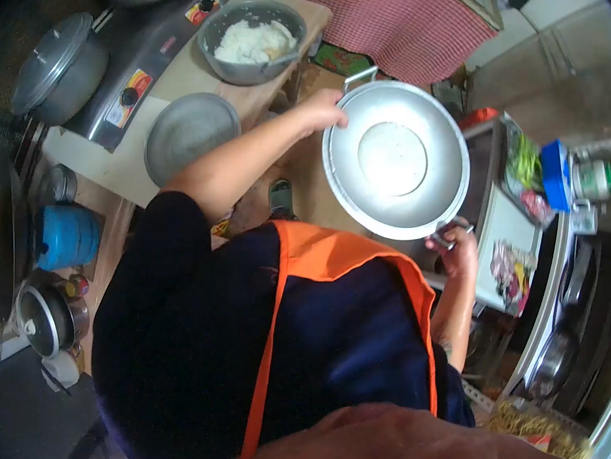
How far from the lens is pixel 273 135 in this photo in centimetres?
31.9

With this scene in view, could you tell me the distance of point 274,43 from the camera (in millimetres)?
568

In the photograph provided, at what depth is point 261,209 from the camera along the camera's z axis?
1.211 meters

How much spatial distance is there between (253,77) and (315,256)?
54.0cm

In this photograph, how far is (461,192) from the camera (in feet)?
1.269

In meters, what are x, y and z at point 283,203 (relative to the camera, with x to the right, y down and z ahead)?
(-0.105, -0.126, 1.196)

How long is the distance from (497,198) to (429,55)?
0.895 metres

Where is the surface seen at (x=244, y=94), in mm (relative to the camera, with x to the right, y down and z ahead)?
(-167, -369, 596)

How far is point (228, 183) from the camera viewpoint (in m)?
0.306

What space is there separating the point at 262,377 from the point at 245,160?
0.856 feet

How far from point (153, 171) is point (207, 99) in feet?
0.768

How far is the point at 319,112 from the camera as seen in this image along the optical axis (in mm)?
325

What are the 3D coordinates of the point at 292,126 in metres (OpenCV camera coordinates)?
(-0.018, -0.142, 0.325)

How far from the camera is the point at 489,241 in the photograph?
1.813ft

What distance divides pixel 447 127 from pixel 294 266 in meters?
0.372

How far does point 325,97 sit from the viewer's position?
335 millimetres

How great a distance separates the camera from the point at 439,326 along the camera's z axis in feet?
1.189

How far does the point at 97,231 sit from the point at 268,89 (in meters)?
0.699
